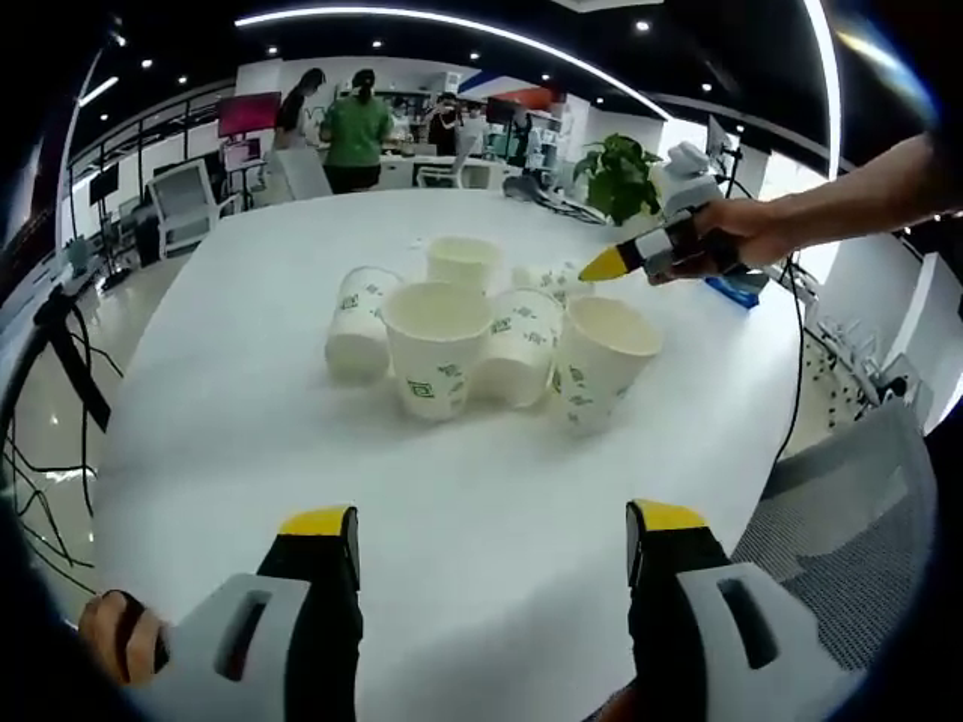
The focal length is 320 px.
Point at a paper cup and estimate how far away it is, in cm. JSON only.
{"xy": [440, 322], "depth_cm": 22.2}
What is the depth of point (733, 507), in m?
0.189
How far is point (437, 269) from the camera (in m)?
0.280
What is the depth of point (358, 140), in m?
1.595
